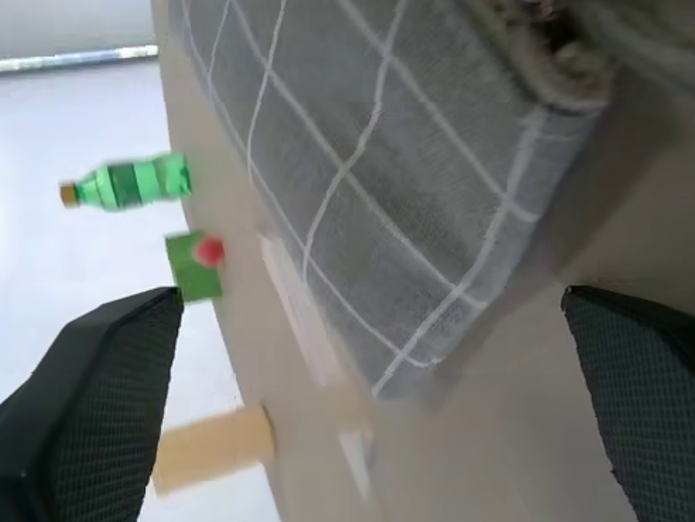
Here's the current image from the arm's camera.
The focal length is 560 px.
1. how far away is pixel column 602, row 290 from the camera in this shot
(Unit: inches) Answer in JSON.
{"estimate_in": 4}
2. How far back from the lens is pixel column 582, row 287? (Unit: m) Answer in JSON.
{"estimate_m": 0.10}
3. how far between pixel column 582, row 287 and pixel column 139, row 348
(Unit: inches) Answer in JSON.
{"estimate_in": 3}
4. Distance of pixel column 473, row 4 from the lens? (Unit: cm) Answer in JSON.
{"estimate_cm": 9}
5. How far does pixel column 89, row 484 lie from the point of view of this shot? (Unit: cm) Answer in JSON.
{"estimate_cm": 6}
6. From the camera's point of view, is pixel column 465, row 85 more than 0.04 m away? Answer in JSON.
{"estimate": true}
